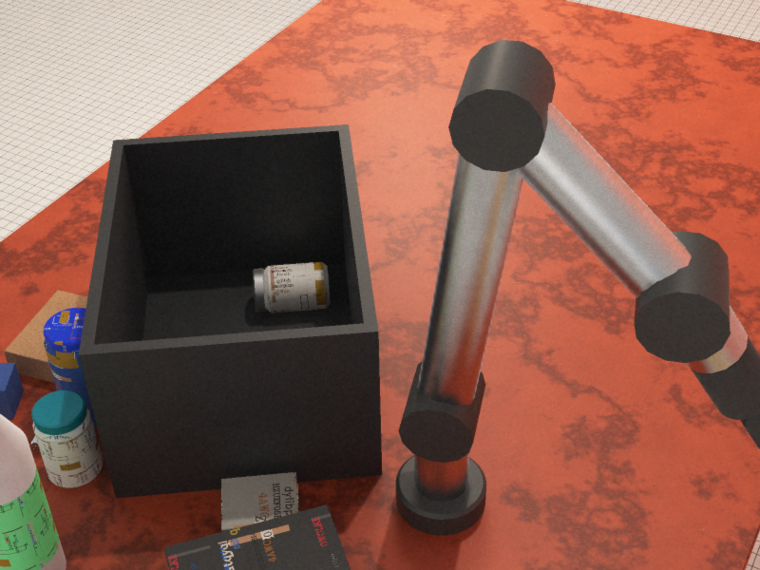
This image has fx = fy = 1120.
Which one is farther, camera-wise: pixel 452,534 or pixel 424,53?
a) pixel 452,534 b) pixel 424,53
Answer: b
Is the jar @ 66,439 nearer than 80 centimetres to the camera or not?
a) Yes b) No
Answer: b
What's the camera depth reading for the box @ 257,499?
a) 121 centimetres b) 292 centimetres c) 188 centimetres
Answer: a
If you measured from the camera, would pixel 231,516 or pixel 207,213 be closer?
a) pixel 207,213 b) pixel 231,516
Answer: b
